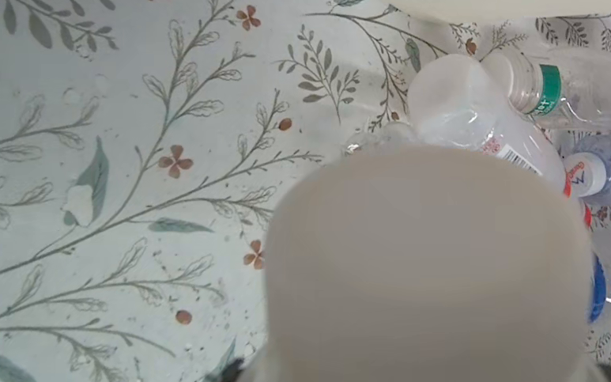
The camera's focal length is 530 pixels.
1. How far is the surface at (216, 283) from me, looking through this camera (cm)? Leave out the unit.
29.1
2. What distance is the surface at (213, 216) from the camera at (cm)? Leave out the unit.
28.5
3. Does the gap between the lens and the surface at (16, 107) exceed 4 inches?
Yes
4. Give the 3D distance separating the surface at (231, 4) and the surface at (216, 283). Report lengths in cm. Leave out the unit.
13.1
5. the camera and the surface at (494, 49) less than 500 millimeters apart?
Yes
